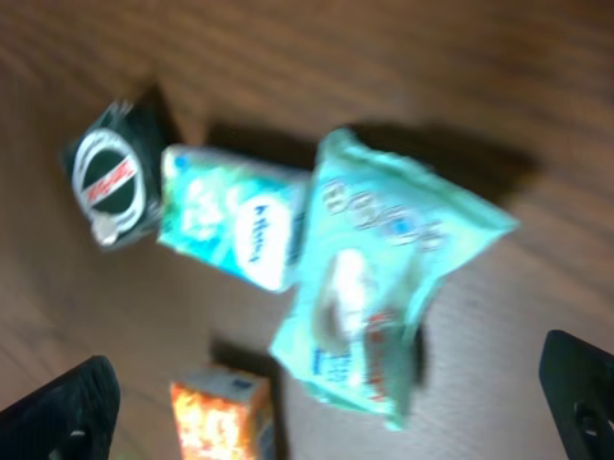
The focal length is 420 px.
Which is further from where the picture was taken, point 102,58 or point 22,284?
point 22,284

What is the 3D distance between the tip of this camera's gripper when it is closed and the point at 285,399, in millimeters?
152

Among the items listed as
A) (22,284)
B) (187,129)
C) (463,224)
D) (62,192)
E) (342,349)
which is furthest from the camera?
(22,284)

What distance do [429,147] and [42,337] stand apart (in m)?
0.338

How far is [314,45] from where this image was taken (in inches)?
7.04

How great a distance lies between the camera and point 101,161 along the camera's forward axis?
0.730 feet

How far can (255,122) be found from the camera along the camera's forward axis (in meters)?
0.201

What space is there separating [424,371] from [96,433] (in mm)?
144

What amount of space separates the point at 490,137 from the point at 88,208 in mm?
208

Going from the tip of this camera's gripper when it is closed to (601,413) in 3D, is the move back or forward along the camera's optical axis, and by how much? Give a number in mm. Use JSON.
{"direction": "back", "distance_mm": 20}

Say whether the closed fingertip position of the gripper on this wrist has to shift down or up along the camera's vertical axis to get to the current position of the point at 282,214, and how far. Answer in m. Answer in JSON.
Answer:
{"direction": "up", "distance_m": 0.041}

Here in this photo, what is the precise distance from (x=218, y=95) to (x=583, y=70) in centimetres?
15.6

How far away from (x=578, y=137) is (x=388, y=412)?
128 mm

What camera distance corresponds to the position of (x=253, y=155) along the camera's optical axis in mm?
205

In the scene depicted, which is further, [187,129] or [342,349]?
[187,129]

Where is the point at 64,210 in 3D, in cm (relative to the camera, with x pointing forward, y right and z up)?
(28.5, -16.5, 1.3)

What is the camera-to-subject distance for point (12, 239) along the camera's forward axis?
1.066 feet

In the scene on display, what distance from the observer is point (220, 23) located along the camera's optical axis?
19.8 cm

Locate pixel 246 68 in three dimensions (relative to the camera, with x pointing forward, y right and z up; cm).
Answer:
(19.7, -2.9, 7.7)

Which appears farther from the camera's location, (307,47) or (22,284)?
(22,284)

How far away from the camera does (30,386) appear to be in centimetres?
37.0

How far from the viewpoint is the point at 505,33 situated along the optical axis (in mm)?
145

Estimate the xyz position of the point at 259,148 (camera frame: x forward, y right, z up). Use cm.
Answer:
(20.3, -2.3, 4.0)

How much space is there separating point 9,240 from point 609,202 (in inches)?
15.22

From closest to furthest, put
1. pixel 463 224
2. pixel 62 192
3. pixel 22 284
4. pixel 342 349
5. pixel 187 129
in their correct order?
pixel 463 224
pixel 342 349
pixel 187 129
pixel 62 192
pixel 22 284

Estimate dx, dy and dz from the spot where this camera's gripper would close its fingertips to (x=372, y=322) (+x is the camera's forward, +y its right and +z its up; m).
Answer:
(0.067, 0.024, -0.002)

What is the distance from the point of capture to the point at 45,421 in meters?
0.073
